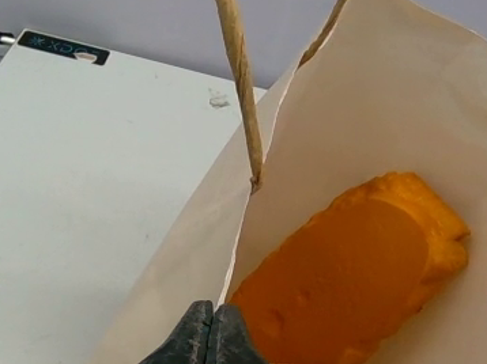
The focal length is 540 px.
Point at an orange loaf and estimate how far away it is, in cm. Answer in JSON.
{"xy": [372, 257], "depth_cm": 29.9}
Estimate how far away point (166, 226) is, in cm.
54.4
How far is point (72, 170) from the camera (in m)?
0.561
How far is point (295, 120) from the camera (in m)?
0.296
